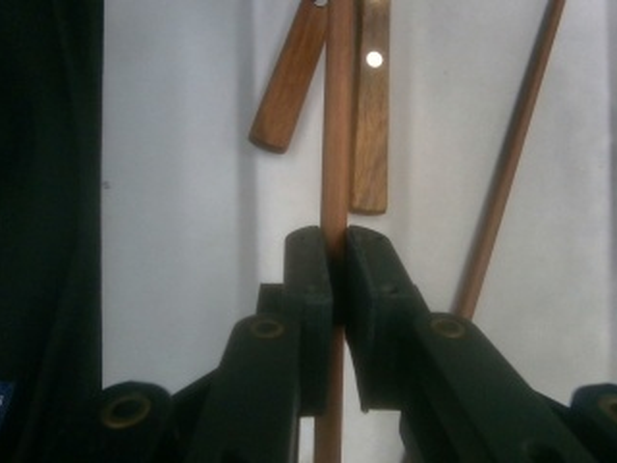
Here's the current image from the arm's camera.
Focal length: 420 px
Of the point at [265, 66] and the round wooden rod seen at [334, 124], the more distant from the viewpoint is the point at [265, 66].
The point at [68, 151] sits 20.4 centimetres from the camera.
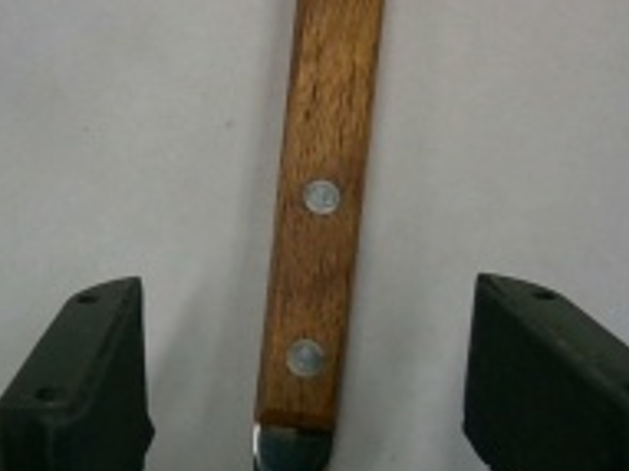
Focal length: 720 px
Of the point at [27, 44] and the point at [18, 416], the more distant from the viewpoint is the point at [27, 44].
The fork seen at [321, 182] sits 12.0 centimetres from the camera.
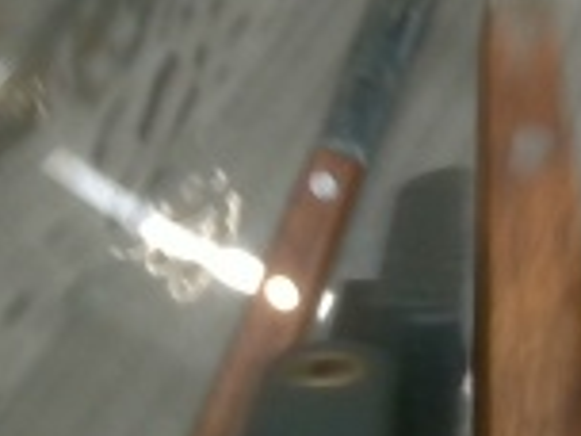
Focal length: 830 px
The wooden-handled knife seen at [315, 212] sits 20.3 centimetres from the camera.
